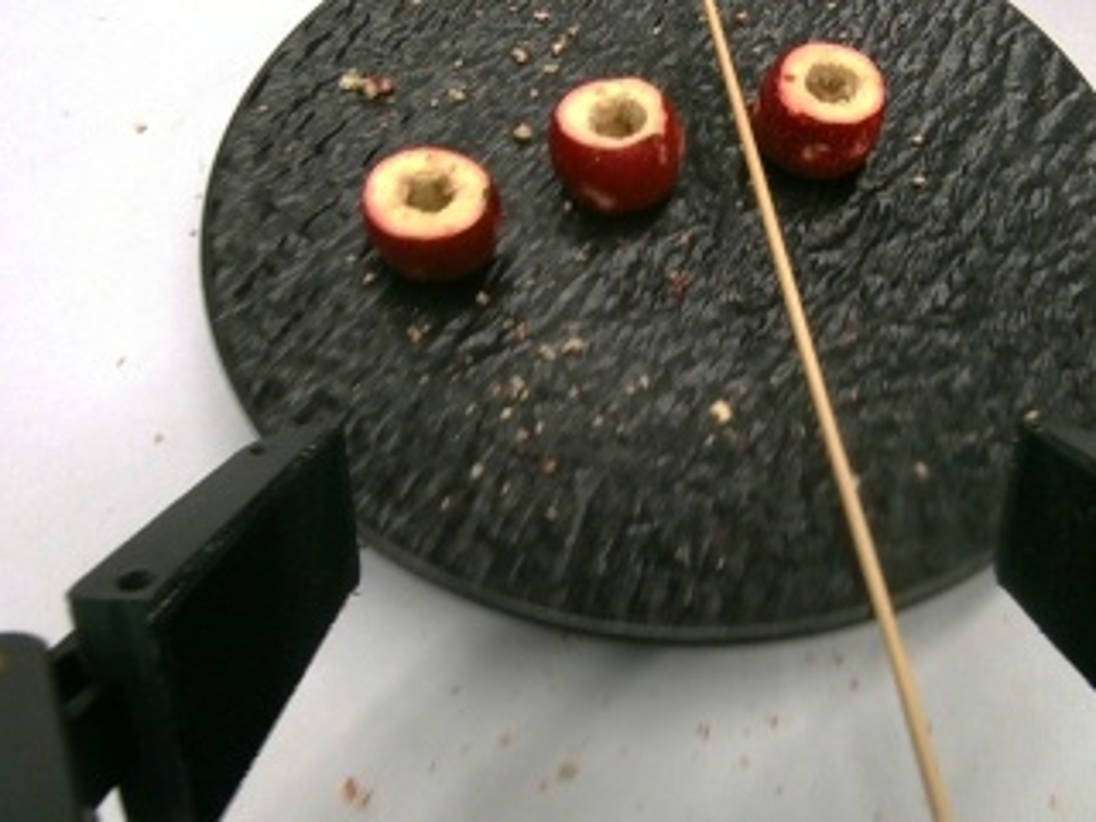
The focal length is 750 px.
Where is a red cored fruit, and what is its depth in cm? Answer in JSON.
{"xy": [618, 131], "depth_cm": 17.5}
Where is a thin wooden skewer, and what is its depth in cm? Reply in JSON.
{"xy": [857, 525], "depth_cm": 13.5}
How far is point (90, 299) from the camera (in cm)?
17.9
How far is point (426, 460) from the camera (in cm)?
14.3
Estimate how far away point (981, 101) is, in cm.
18.5
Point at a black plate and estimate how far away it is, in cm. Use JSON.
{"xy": [628, 518], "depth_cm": 14.0}
